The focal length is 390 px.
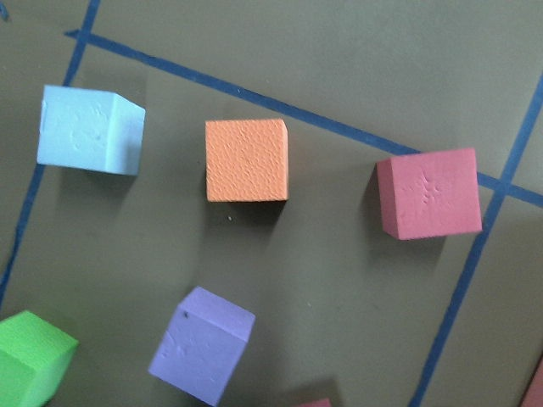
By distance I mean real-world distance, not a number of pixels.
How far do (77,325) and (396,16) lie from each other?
1.343 ft

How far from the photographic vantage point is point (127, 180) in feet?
1.206

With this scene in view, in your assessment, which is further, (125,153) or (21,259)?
(21,259)

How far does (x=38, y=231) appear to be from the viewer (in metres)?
0.377

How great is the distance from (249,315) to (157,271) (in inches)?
3.75

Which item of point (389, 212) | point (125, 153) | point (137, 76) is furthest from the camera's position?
point (137, 76)

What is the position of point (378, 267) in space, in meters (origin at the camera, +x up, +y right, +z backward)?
(-0.059, 0.095, -0.351)

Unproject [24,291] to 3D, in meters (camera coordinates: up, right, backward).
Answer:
(-0.087, -0.242, -0.381)

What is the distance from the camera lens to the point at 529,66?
1.093ft

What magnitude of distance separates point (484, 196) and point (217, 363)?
26.5 cm

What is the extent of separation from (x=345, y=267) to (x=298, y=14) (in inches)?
9.03

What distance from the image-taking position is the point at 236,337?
30.5 cm

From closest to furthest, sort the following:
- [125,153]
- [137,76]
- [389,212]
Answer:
[389,212] < [125,153] < [137,76]

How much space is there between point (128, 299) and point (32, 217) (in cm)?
12.2

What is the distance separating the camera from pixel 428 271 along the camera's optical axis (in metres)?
0.348

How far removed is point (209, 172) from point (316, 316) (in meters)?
0.166

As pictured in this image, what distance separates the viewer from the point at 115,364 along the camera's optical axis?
1.234ft

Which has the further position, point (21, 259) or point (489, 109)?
point (21, 259)

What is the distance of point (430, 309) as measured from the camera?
1.145ft

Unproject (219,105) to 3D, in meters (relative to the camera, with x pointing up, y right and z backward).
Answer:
(0.088, -0.048, -0.357)

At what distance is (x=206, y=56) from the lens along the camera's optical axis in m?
0.356

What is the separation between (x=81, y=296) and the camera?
376 mm

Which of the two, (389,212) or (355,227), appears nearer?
(389,212)
